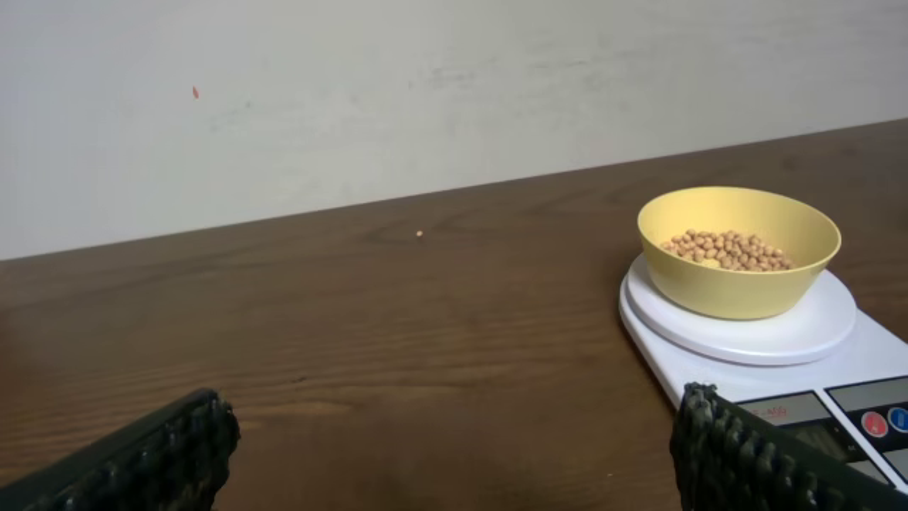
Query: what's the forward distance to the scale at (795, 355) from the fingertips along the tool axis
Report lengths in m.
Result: 0.150 meters
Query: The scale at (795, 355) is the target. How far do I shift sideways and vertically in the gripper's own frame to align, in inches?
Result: Right: 8.0 inches, then down: 4.0 inches
